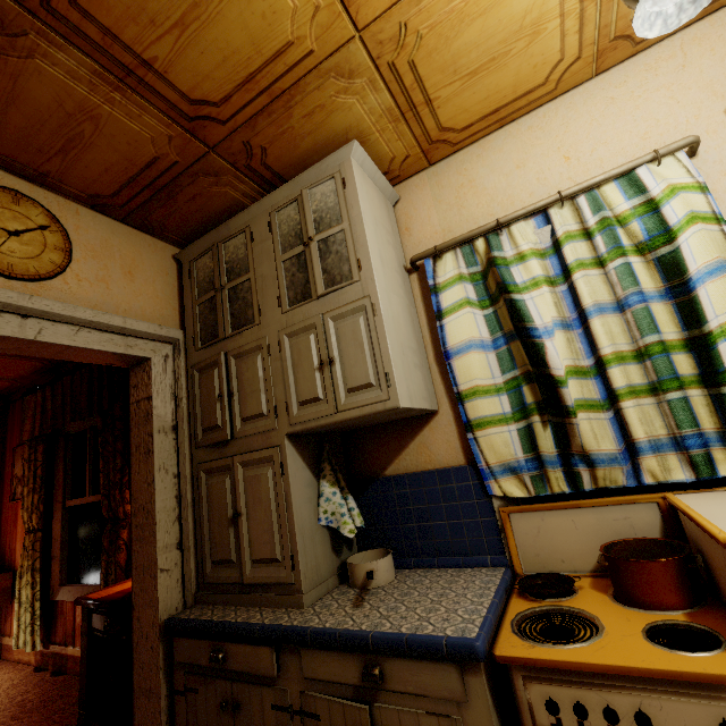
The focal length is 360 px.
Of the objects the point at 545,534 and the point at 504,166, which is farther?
the point at 504,166

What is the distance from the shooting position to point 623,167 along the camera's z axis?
152 cm

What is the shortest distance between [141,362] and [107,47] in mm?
1425

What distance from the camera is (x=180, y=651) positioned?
1.62 m

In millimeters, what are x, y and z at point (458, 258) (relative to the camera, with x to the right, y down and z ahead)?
(495, -541, 1873)

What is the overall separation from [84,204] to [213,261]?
2.26ft

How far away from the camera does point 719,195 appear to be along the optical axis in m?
1.45

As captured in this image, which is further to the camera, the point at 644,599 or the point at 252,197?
the point at 252,197

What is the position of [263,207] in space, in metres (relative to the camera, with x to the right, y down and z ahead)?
(-0.55, -0.87, 2.01)

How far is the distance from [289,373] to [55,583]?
369cm

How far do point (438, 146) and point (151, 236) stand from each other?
180 centimetres

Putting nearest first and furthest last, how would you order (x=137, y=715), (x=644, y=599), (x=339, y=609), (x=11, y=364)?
1. (x=644, y=599)
2. (x=339, y=609)
3. (x=137, y=715)
4. (x=11, y=364)

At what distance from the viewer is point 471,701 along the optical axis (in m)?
1.06

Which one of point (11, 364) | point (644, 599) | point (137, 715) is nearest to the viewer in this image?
point (644, 599)

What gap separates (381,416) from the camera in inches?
65.7

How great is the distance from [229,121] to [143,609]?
92.8 inches

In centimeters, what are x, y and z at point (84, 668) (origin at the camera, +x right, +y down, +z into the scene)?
(-173, 189, 225)

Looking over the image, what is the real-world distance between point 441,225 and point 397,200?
0.35 m

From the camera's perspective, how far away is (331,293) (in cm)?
171

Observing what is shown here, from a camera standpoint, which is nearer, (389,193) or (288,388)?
(288,388)

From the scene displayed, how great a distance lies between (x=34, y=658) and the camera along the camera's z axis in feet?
11.5

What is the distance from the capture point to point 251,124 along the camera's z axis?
1.67 metres

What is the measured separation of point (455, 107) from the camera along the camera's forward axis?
5.79 feet
